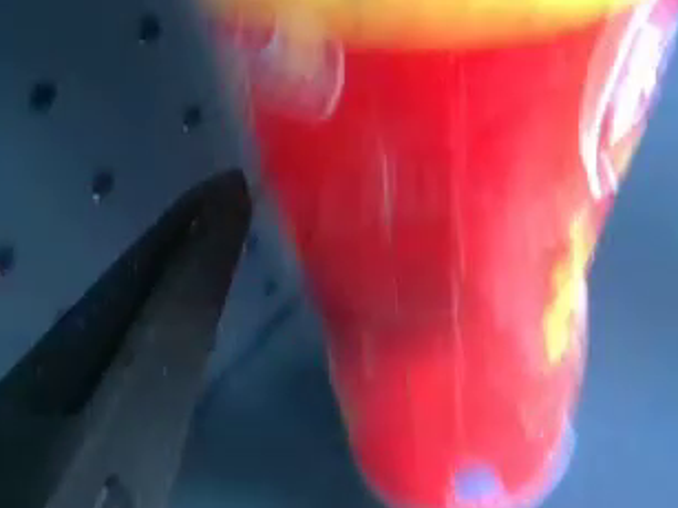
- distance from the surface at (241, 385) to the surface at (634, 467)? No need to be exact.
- Straight line: 12 centimetres.
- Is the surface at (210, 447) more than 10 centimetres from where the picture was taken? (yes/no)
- Yes
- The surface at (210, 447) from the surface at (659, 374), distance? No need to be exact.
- Roughly 14 centimetres.
